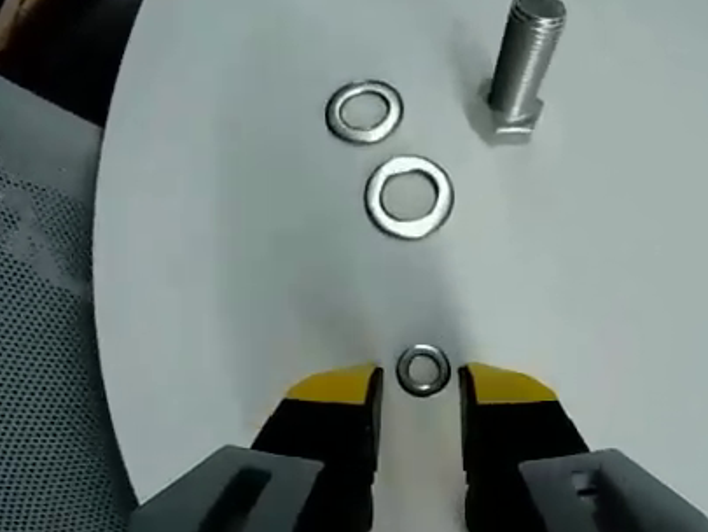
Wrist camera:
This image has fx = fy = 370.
please estimate depth for the threaded stud
It's 0.10 m away.
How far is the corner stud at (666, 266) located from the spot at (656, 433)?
This photo doesn't show any corner stud.
Guess how far the spot at (581, 448) is from the lens.
Maybe 0.07 m.
what is distance of the spot at (619, 368) to the camera
I'd estimate 0.12 m.
white table visible?
yes
